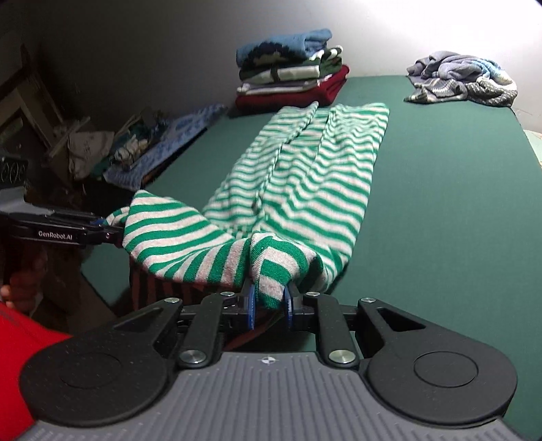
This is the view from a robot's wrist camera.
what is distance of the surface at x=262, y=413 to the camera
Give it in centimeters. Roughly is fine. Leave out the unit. 4
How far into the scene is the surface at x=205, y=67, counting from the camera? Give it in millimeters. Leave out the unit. 835
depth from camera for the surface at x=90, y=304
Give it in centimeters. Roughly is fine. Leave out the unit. 155
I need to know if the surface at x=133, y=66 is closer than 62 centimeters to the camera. No.
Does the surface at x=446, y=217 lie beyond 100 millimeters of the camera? Yes.
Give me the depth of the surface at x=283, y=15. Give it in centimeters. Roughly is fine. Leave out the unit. 57
